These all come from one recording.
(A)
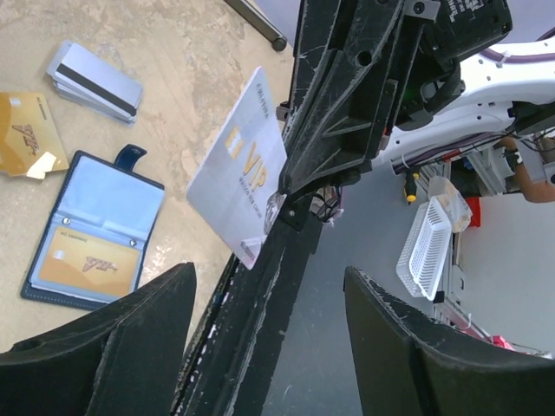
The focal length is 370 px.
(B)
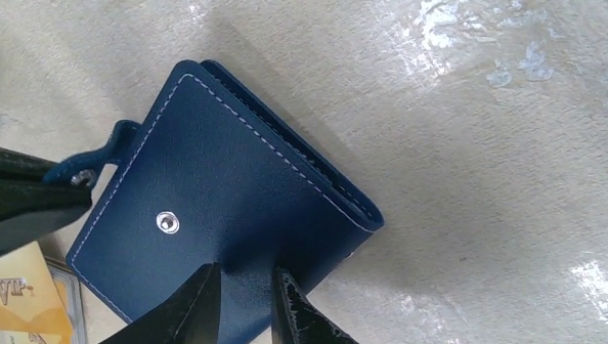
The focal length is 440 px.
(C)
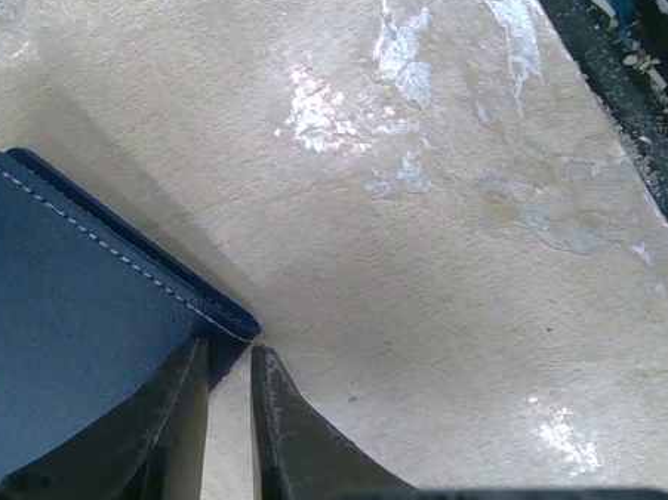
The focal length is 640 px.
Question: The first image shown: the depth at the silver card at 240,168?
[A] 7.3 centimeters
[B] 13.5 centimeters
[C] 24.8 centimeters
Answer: B

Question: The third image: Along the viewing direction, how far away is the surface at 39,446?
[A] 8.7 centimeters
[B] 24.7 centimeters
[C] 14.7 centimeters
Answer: C

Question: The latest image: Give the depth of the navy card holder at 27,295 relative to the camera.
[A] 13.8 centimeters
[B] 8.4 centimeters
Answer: A

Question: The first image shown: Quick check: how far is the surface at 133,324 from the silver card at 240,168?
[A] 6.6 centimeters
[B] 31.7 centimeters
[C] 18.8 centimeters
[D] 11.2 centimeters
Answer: A

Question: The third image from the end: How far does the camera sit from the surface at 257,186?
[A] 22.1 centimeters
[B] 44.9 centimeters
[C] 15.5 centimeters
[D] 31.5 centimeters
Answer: C

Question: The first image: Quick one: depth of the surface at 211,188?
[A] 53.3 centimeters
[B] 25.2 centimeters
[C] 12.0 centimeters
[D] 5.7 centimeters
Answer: C

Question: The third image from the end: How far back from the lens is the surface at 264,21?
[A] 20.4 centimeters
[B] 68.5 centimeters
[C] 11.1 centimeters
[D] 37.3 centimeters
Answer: B

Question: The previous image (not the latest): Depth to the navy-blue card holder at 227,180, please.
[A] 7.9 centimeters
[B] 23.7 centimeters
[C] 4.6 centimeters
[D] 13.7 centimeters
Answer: D

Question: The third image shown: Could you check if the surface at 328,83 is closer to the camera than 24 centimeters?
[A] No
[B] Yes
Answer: B

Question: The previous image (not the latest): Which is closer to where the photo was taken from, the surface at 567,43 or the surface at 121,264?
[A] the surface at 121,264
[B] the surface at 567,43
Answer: B

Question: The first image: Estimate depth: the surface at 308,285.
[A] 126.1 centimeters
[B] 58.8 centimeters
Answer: B

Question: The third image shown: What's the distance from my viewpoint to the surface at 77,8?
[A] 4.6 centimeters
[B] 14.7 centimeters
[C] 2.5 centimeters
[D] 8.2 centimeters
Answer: B

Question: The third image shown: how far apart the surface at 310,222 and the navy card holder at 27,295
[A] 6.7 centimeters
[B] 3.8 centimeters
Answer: A

